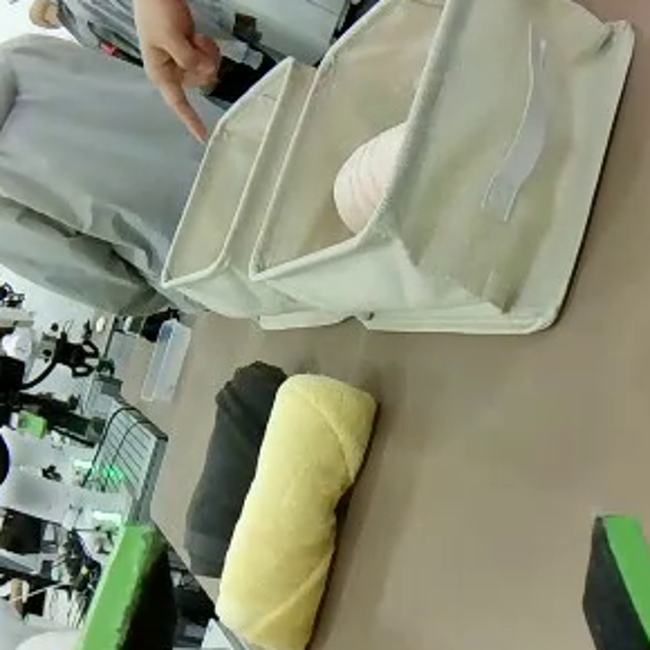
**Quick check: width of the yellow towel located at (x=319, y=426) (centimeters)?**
7.3 centimeters.

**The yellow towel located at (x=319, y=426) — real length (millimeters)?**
212 millimeters.

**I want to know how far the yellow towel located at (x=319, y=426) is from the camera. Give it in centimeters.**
60.7 centimeters.

